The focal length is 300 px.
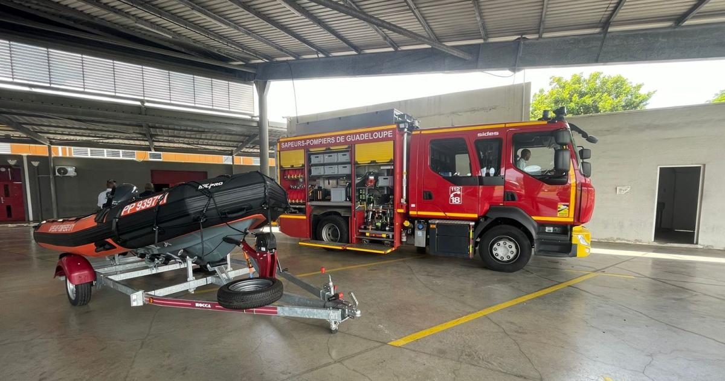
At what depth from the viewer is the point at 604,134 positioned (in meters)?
8.44

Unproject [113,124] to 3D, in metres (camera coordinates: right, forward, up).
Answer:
(-9.64, 11.53, 2.56)

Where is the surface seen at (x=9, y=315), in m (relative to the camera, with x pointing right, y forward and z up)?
(-4.37, 3.68, -1.55)

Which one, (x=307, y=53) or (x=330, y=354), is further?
(x=307, y=53)

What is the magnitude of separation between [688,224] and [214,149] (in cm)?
2178

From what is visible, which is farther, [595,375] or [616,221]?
[616,221]

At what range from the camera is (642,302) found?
13.3ft

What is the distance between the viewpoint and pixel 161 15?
7426mm

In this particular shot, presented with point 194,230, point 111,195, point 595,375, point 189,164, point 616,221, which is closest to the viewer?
point 595,375

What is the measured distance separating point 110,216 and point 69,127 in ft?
40.7

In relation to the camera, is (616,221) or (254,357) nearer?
(254,357)

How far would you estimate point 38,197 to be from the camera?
13586mm

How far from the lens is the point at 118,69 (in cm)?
1015

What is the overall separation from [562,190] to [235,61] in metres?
11.0

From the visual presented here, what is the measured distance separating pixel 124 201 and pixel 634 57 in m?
10.8

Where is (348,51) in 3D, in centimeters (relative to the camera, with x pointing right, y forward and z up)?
(-43, 931, 434)

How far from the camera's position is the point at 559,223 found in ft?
16.6

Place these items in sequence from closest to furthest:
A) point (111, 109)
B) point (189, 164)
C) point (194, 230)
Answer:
1. point (194, 230)
2. point (111, 109)
3. point (189, 164)

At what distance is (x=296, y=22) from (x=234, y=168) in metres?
13.5

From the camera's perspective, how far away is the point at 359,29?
7.95 m

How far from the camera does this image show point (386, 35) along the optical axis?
26.6ft

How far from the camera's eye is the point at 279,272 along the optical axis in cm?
379

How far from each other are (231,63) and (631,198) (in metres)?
13.1
